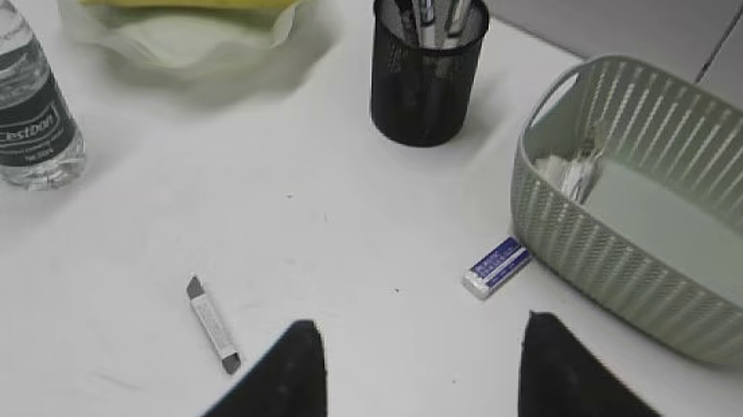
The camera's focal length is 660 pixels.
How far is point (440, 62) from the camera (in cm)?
44.2
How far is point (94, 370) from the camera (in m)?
0.39
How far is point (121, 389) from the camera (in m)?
0.38
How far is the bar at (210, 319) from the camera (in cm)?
41.8
